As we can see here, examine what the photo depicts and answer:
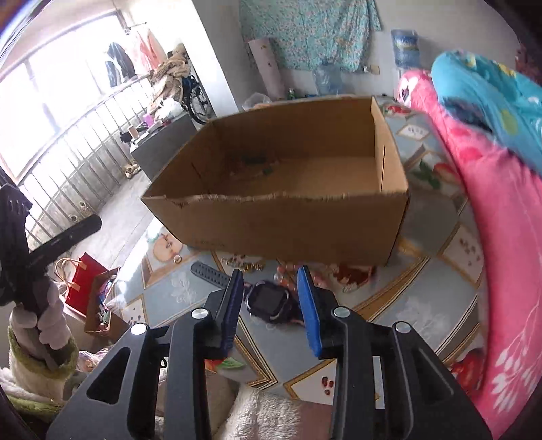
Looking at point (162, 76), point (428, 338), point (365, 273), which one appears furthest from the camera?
point (162, 76)

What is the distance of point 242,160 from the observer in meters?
0.420

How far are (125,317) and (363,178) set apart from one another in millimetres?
451

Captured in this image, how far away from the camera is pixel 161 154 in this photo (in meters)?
1.419

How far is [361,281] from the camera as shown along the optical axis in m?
0.207

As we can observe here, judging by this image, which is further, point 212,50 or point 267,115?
point 212,50

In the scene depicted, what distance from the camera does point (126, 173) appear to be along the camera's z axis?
6.664 ft

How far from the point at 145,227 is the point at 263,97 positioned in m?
1.548

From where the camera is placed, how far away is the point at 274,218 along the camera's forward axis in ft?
0.607

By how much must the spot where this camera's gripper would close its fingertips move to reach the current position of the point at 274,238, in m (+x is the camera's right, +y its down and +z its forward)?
(0.005, -0.022, 0.087)

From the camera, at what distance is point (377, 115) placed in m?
0.218

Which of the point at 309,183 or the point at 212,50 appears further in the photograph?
the point at 212,50

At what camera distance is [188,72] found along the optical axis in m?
1.620

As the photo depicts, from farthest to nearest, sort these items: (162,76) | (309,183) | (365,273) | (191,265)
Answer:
(162,76), (309,183), (191,265), (365,273)

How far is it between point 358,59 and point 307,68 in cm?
54.3

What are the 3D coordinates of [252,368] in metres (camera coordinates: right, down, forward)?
(-0.016, 0.151, 0.179)

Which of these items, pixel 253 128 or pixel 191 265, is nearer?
pixel 191 265

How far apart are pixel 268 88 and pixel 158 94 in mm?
1124

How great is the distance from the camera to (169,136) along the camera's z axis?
4.518ft

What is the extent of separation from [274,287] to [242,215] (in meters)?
0.087

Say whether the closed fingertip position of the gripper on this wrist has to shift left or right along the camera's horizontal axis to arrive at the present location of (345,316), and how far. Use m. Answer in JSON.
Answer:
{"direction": "right", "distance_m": 0.029}

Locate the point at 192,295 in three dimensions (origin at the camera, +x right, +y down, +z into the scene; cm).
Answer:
(-10.4, 9.8, 25.9)

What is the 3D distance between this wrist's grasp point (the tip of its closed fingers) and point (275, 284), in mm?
98

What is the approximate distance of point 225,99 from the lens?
168.8 cm

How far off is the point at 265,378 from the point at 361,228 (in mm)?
174

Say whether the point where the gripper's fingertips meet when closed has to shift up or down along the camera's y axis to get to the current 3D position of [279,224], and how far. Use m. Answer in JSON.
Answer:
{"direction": "up", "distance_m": 0.035}

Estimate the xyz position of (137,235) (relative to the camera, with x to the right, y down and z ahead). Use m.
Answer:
(-0.924, 0.082, 1.259)
